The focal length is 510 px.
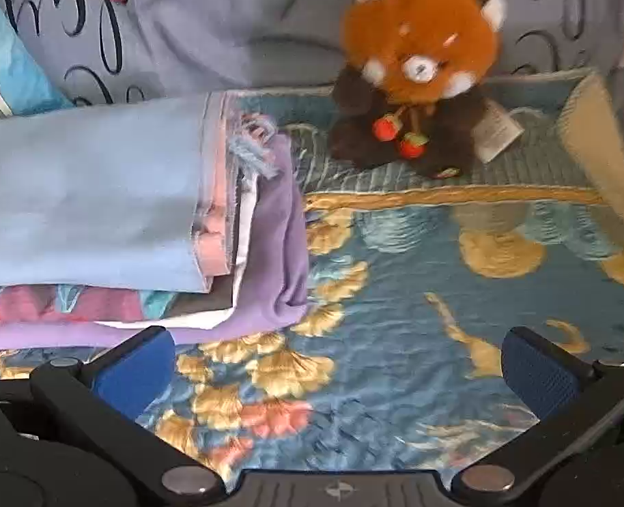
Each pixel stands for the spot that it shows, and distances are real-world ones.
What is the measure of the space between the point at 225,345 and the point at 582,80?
1.780ft

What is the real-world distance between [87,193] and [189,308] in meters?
0.130

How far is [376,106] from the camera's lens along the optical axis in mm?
488

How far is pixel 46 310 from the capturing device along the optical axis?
375 mm

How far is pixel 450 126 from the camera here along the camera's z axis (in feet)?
1.614

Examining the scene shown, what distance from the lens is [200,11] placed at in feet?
1.846

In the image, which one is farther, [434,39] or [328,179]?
[328,179]

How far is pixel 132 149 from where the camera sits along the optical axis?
0.417 metres

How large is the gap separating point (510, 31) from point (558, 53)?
0.075 metres

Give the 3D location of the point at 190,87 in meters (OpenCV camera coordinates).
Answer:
(-0.159, -0.212, 0.619)

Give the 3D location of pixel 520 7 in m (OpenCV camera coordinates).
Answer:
(0.258, -0.303, 0.540)

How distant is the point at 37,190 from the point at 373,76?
0.326 m

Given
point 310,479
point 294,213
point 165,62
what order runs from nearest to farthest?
point 310,479 → point 294,213 → point 165,62

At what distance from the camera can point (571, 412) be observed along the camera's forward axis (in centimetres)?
7.1

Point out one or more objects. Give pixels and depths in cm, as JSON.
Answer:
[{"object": "floral bedspread", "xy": [476, 284], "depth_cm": 44.2}, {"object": "red panda plush", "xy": [418, 65], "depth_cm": 43.0}]

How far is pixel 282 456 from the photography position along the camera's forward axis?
349 millimetres

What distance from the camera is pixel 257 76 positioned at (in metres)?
0.608

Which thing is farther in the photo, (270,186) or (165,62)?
(165,62)
